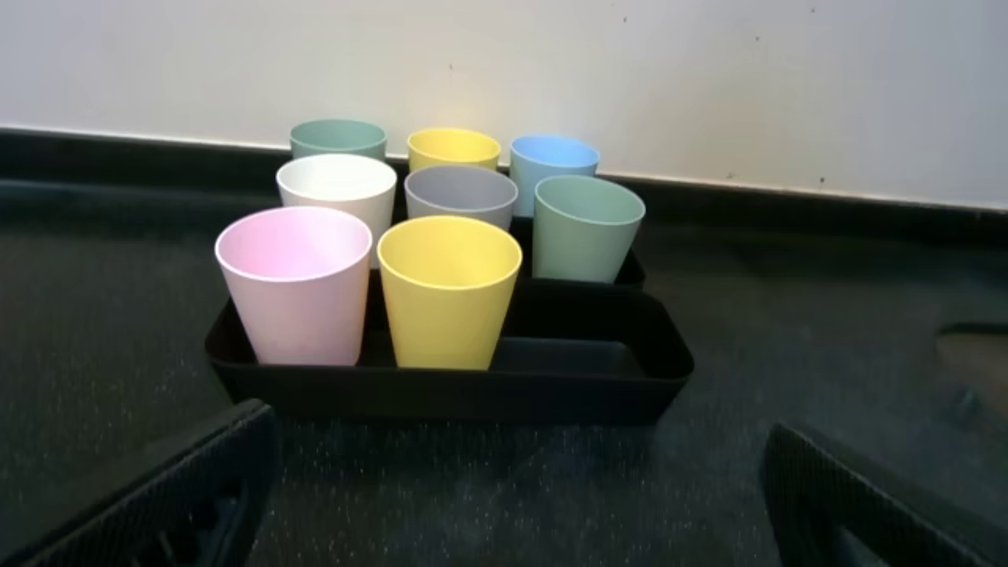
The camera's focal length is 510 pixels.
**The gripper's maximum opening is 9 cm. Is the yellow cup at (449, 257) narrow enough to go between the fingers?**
yes

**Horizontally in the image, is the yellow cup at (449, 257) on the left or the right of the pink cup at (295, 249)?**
right

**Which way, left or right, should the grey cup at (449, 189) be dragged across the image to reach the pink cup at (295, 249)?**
left

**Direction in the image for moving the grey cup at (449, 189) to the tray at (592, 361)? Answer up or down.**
down

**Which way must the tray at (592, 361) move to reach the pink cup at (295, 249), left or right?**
left

